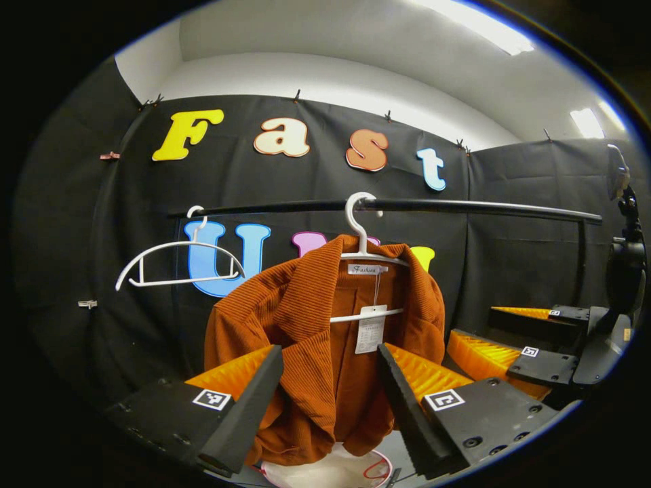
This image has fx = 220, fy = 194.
Prompt: From this vantage point, how far off is the surface at (303, 226)? Tell me briefly.
Response: About 82.7 centimeters.

Prompt: How far from the surface at (380, 116) is the surface at (221, 169)? Tell me briefly.
Response: Roughly 87.9 centimeters.

Prompt: If I'm looking through this camera, how far away is the surface at (380, 116)? Tell me briefly.
Response: It's about 98.0 centimeters away.

